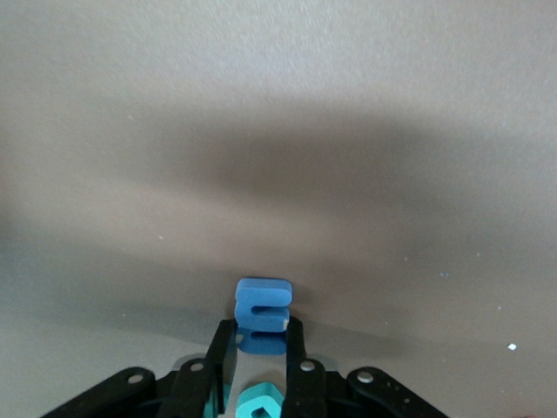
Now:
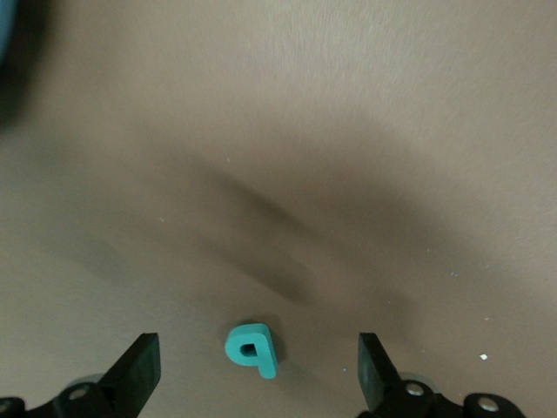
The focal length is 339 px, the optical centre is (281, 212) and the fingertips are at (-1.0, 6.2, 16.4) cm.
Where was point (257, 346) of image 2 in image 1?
[267, 408]
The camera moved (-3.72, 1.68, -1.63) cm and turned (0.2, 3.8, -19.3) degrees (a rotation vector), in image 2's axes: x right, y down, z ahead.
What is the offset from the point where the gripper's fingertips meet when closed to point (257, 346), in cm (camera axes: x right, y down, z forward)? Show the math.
Same point in image 1: (267, 408)
Lens distortion: small
Corrected for the turn = (267, 408) rotated by (-0.2, -3.8, 19.3) degrees = (180, 392)
Disparity in x = 180 − 257 = -77 px
Pixels from centre = 180 − 281 = -101 px
Depth = (focal length × move right − pixels from centre × move ahead) ÷ disparity = (339 × (-3.72) − (-101) × (-1.63)) ÷ (-77) = (-1261.08 − 164.63) ÷ (-77) = -1425.71 ÷ (-77) = 18.5 cm
Right of the camera = (x − centre x) × depth ÷ focal length = (257 − 281) × 18.5 ÷ 339 = -1.3 cm
Down from the camera = (y − centre y) × depth ÷ focal length = (346 − 212) × 18.5 ÷ 339 = 7.3 cm
From the fingertips = (right, down, depth) − fingertips = (-1.3, 7.3, 18.5) − (-1.0, 6.2, 16.4) = (-0.3, 1.1, 2.1) cm
Between the fingers? no
